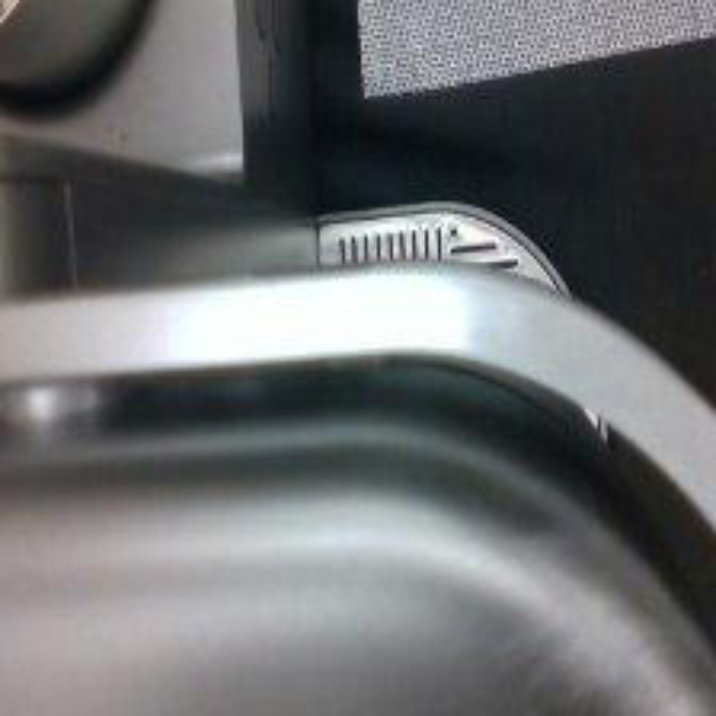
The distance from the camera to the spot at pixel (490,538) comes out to 0.08 m.
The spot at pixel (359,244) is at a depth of 0.37 m.
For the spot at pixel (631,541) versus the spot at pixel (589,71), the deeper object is the spot at pixel (589,71).
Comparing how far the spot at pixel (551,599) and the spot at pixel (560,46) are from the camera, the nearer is the spot at pixel (551,599).
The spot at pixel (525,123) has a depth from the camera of 0.37 m.
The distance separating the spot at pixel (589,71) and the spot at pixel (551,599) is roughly 0.32 m.
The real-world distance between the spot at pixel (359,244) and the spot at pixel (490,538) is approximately 0.29 m.
